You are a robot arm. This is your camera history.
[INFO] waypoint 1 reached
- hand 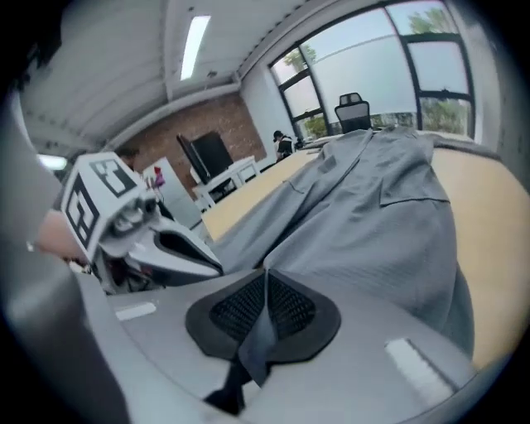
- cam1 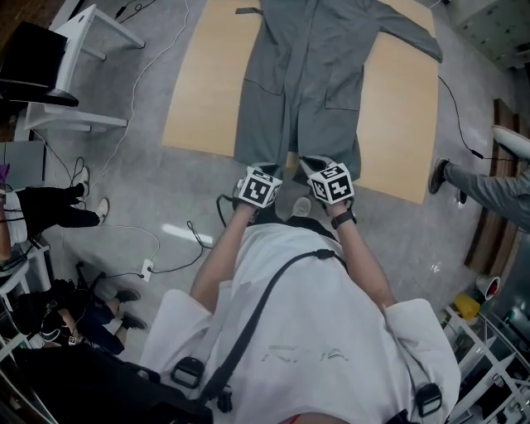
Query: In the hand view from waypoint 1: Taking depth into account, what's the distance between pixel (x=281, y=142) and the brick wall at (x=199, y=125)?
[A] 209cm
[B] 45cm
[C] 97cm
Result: A
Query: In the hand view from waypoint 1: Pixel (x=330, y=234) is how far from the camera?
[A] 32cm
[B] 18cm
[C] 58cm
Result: B
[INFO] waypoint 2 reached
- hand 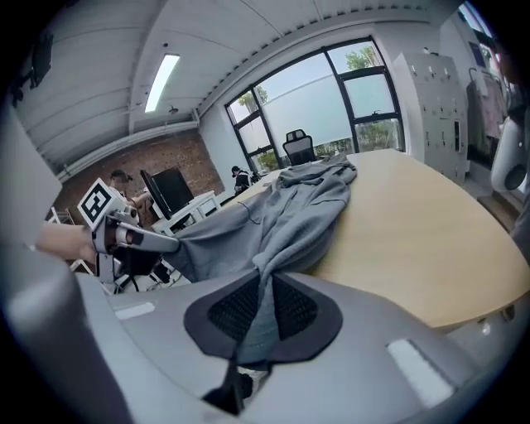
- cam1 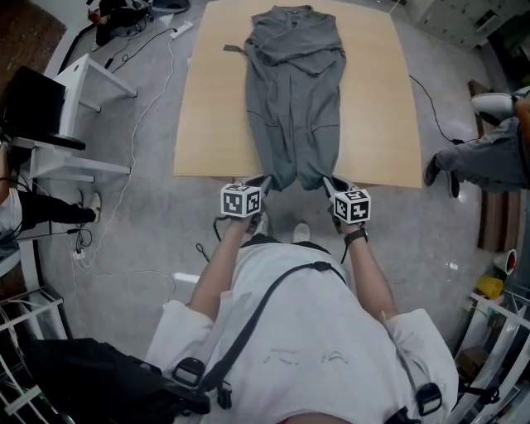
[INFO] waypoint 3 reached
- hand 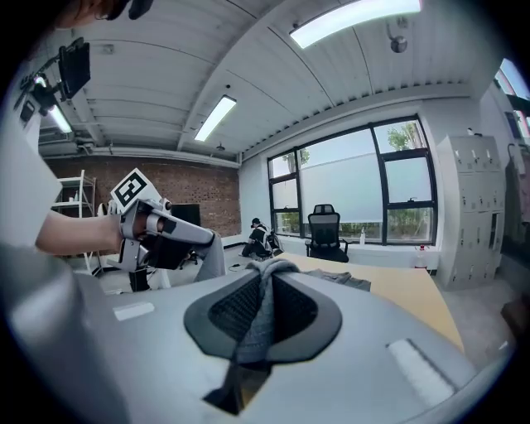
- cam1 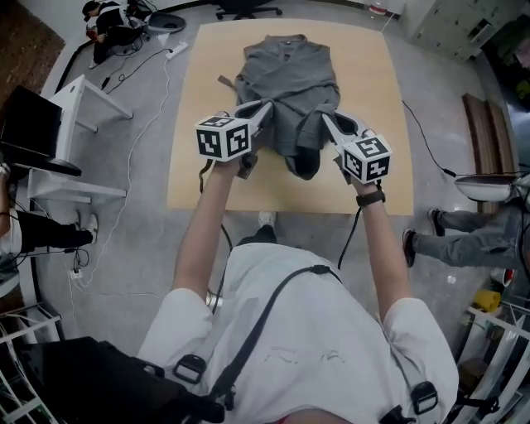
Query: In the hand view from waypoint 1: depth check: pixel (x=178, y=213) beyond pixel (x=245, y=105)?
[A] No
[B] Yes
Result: A
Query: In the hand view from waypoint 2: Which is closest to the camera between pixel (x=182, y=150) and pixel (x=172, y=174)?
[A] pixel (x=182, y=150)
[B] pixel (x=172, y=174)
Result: B
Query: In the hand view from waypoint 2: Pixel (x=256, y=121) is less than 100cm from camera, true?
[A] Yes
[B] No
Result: B
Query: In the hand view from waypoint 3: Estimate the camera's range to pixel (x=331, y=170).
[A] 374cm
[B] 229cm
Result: B
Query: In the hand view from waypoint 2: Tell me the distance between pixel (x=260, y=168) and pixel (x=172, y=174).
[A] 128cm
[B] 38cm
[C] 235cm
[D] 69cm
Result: C
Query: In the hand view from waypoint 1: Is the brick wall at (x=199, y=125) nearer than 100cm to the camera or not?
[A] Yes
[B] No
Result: B
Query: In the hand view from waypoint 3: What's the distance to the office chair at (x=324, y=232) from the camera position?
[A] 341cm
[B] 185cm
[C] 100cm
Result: B
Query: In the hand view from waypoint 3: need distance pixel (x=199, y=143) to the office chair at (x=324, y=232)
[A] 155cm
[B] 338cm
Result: B
